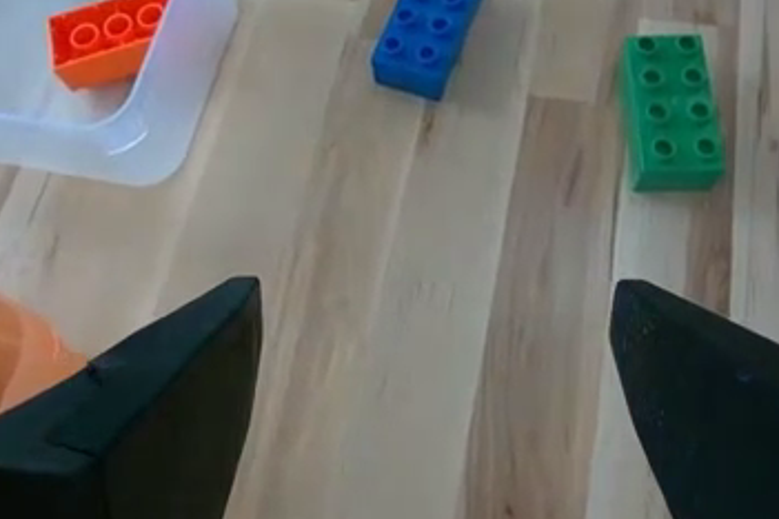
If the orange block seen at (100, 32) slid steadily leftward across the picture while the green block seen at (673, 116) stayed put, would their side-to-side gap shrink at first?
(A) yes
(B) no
(B)
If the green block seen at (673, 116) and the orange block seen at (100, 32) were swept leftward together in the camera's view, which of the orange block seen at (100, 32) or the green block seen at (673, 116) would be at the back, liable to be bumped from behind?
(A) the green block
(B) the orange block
(A)
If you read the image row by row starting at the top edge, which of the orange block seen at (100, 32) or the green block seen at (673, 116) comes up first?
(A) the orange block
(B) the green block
(A)
